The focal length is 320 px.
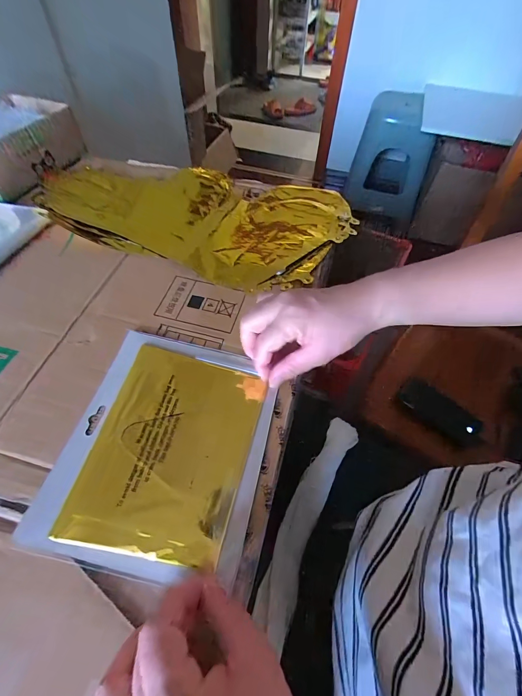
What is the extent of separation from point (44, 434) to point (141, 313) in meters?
0.149

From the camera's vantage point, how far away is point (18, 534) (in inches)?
9.27

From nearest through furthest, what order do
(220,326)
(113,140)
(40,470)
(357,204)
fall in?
1. (40,470)
2. (220,326)
3. (113,140)
4. (357,204)

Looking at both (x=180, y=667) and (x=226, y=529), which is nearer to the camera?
(x=180, y=667)

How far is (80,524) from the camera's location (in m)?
0.236

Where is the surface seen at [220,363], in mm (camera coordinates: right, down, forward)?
(-41, 15, 322)

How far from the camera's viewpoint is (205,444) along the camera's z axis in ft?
0.909

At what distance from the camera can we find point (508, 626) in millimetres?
163

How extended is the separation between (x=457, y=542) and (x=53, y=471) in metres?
0.315

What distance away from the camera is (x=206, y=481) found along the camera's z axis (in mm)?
260

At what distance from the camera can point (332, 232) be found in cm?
44.6

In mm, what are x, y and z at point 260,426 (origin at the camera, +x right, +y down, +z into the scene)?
(-1, 71, 289)

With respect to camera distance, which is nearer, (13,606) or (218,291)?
(13,606)

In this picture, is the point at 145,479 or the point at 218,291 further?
the point at 218,291

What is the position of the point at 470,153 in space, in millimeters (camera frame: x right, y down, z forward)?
(915, -851, 1397)

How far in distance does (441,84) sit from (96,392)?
1.912 metres

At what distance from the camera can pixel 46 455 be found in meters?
0.269

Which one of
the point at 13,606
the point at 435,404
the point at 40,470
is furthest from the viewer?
the point at 435,404

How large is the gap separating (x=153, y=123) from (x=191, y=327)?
44.55 inches

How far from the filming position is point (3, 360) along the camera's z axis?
1.049 ft

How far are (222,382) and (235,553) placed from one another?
141 millimetres

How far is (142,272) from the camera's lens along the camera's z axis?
392 mm

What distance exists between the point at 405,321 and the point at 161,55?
1.301 m
